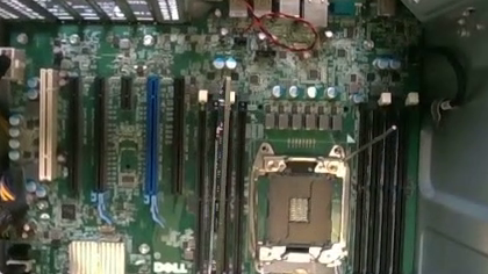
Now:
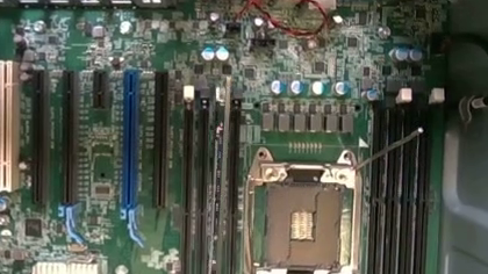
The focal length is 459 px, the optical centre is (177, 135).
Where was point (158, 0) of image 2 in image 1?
[177, 18]
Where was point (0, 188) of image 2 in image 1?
[42, 177]
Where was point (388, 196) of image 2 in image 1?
[372, 184]
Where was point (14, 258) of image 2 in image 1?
[52, 238]
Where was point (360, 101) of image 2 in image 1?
[348, 103]
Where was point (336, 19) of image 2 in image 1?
[327, 33]
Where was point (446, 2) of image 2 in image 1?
[419, 21]
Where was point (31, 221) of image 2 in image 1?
[67, 206]
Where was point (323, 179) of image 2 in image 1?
[317, 169]
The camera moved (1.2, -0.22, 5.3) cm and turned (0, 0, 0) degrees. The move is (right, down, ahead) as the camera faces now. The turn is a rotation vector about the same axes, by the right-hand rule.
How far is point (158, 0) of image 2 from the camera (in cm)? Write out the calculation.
Match in image 1: (177, 18)
Lens distortion: small
Corrected for the turn = (177, 18) rotated by (0, 0, 0) degrees = (177, 18)
Disparity in x = 177 - 158 = 19 px
Pixels from centre = 177 - 177 = 0 px
Depth = (focal length * move right - pixels from centre * move ahead) / disparity = (459 * 1.2 - 0 * 5.3) / 19 = (550.8 - 0) / 19 = 550.8 / 19 = 29.0 cm
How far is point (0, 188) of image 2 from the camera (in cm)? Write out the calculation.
Match in image 1: (42, 177)
Lens distortion: small
Corrected for the turn = (42, 177) rotated by (0, 0, 0) degrees = (42, 177)
Disparity in x = 42 - 0 = 42 px
Pixels from centre = 42 - 177 = -135 px
Depth = (focal length * move right - pixels from centre * move ahead) / disparity = (459 * 1.2 - (-135) * 5.3) / 42 = (550.8 - (-715.5)) / 42 = 1266.3 / 42 = 30.1 cm
